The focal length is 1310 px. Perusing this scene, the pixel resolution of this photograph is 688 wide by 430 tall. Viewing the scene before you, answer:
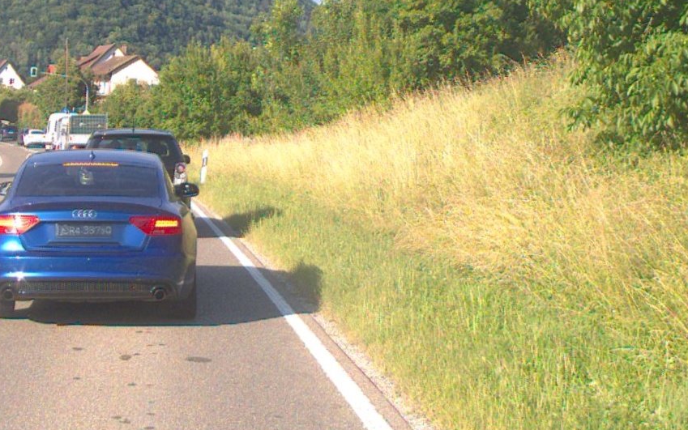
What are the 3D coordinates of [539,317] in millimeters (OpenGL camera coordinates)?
(1428, -714, -9857)

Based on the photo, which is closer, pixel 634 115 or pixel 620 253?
pixel 620 253

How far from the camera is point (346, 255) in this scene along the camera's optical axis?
14.4 m

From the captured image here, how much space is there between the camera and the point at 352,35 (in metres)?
44.8

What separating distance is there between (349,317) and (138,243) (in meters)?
2.07

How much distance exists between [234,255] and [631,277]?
878 centimetres

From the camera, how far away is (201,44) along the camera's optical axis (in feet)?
259

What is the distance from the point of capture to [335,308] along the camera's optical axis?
11741 millimetres

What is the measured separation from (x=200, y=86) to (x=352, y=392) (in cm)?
6995

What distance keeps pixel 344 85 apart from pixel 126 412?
3158 cm

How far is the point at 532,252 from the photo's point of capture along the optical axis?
1218cm

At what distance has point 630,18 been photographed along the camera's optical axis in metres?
17.3

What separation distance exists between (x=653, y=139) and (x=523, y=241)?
20.0 ft

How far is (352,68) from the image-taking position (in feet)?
130

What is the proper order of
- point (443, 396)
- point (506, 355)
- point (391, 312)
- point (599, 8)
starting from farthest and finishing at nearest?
point (599, 8) → point (391, 312) → point (506, 355) → point (443, 396)

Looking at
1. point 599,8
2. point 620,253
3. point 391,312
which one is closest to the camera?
point 620,253

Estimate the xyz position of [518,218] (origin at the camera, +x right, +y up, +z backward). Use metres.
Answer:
(1.86, -0.03, -14.32)

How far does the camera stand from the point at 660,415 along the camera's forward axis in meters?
6.37

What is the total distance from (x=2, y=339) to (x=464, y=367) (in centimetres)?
369

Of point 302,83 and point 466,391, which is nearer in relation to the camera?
point 466,391

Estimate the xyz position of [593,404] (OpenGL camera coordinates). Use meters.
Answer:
(1.27, -0.92, -6.90)

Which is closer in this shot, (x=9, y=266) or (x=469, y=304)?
(x=9, y=266)

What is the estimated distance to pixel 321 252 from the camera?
14.9 m
